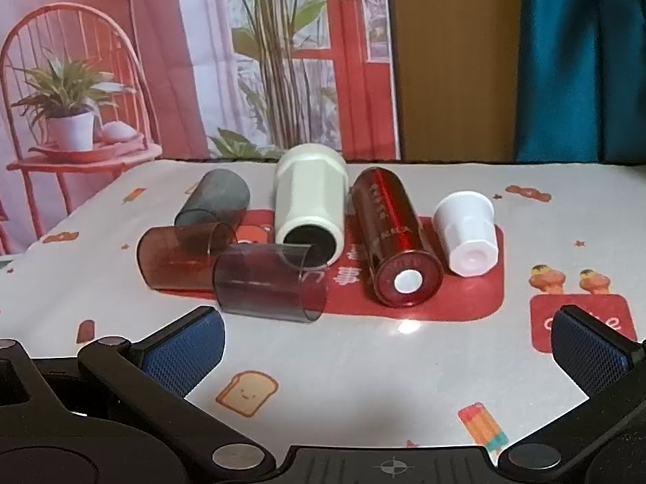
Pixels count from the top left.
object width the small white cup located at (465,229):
55 mm.
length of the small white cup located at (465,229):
86 mm.
